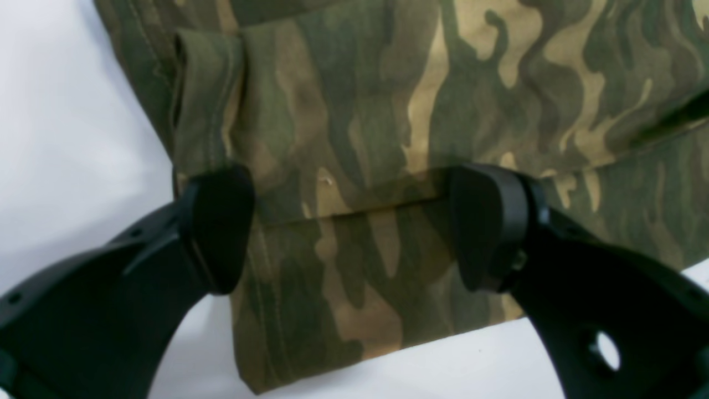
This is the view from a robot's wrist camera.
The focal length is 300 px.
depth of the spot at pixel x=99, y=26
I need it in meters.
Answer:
Somewhere near 0.112 meters.
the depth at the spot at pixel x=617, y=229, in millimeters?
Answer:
Approximately 115 millimeters.
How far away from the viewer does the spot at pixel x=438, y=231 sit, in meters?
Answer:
Around 0.107 meters.
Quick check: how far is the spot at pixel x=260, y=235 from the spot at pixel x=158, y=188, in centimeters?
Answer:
About 5.3 centimeters.
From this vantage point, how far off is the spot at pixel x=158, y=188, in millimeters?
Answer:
I'd estimate 123 millimeters.
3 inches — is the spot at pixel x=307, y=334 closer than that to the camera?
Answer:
No
